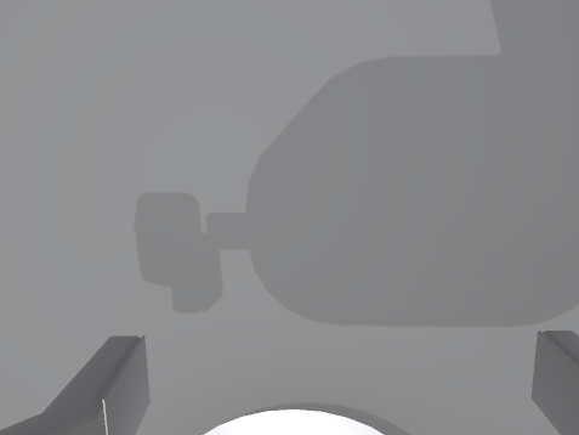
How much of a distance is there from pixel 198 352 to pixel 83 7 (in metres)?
0.10

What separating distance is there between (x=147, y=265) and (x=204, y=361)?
0.113 ft

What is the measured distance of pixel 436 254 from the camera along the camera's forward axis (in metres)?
0.14

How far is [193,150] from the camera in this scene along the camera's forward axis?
0.14 m

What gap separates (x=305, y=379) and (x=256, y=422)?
20 millimetres

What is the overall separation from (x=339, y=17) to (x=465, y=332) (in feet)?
0.30

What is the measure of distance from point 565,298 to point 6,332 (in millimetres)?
162

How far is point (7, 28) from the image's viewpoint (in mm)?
128

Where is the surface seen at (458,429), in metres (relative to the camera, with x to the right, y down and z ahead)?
(0.052, 0.065, 0.160)

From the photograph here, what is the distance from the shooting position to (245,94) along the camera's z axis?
13.0cm

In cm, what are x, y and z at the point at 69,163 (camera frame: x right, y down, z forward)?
(-5.9, -1.4, 13.8)

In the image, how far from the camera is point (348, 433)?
0.15 metres

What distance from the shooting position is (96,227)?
143 millimetres

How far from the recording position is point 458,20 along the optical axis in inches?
4.84

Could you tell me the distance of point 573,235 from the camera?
0.455 ft

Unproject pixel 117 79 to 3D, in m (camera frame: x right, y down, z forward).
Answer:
(-0.043, -0.035, 0.131)

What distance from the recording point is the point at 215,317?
151mm
